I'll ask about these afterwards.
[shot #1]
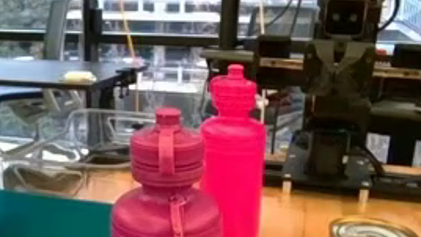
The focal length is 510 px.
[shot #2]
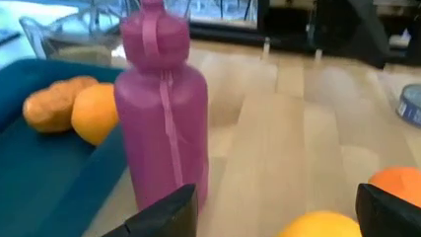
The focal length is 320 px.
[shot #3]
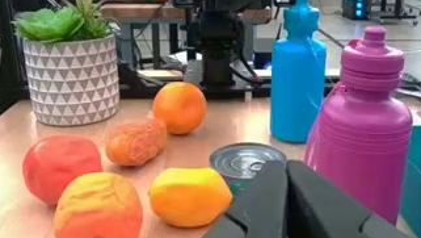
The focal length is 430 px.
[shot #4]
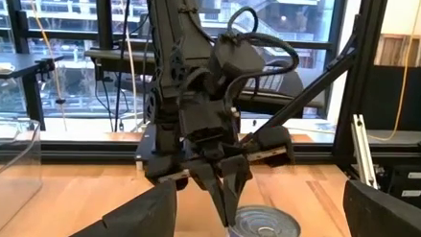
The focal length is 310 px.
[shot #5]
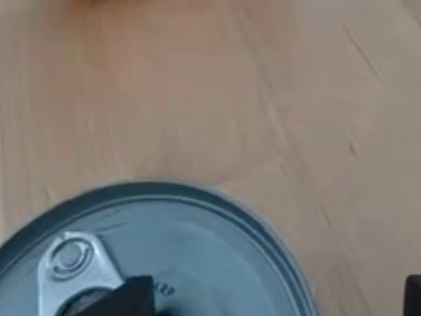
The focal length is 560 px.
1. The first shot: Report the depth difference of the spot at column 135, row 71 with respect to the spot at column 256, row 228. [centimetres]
About 200 centimetres further away.
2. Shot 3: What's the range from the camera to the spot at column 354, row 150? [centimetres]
Looks like 31 centimetres.
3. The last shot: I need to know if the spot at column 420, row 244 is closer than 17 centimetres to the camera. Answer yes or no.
yes
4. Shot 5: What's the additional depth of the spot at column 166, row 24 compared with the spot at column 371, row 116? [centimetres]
The spot at column 166, row 24 sits 5 centimetres further back.
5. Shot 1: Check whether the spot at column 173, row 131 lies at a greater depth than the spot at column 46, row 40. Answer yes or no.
no
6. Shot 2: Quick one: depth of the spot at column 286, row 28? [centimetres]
The depth is 24 centimetres.
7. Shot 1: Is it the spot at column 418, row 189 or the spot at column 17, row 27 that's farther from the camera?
The spot at column 17, row 27 is the more distant one.
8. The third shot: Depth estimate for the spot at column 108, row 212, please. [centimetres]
35 centimetres, roughly.
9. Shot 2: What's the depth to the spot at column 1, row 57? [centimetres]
Maybe 272 centimetres.
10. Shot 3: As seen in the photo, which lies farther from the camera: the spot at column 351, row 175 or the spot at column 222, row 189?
The spot at column 222, row 189, by depth.
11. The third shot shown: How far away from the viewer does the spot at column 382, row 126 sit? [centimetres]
Looks like 31 centimetres.
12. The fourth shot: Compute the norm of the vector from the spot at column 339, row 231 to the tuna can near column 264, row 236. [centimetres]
My estimate is 17 centimetres.
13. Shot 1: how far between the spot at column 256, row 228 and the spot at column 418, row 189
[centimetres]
That's roughly 28 centimetres.
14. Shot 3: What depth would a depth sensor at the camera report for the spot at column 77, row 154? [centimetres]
It's roughly 44 centimetres from the lens.
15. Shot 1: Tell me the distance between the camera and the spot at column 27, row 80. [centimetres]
The depth is 209 centimetres.
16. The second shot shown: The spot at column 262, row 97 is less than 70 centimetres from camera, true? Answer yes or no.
yes
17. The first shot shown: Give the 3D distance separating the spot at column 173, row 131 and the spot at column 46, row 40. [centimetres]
I'd say 342 centimetres.
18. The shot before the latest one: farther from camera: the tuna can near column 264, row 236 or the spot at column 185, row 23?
That would be the spot at column 185, row 23.
